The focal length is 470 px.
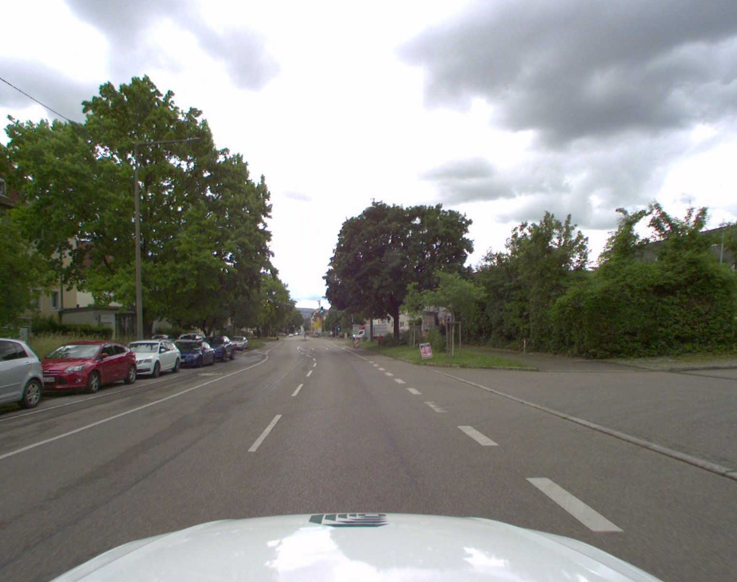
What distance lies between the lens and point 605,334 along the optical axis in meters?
20.5

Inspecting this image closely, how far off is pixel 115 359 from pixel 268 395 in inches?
217

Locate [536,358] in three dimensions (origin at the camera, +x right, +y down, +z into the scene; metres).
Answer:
(8.00, 3.22, 22.87)

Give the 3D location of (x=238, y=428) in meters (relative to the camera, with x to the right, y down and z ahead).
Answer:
(-2.26, 2.35, 7.85)

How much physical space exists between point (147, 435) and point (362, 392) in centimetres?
654

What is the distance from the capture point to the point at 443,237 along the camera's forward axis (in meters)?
43.0

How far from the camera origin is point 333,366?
23.5 m

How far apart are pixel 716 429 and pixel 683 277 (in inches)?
583

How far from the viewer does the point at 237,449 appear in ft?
20.7

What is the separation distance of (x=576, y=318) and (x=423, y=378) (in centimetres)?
895

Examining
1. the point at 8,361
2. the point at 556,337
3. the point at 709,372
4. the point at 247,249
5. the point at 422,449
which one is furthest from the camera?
the point at 247,249

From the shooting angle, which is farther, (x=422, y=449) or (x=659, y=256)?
(x=659, y=256)

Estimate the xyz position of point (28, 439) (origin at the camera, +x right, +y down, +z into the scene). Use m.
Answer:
(-5.37, 2.31, 6.92)

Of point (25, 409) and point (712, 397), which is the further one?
point (712, 397)

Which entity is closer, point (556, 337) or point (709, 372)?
point (709, 372)

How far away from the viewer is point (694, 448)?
6.07 meters

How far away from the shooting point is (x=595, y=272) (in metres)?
21.5

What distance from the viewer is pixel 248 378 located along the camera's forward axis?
1745cm

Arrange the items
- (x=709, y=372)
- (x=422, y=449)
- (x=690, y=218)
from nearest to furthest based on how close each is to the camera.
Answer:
1. (x=422, y=449)
2. (x=709, y=372)
3. (x=690, y=218)

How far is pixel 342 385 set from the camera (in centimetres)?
1450

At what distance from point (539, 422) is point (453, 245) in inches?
1408

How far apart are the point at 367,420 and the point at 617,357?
15.9 m

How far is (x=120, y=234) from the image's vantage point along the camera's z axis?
90.6 ft
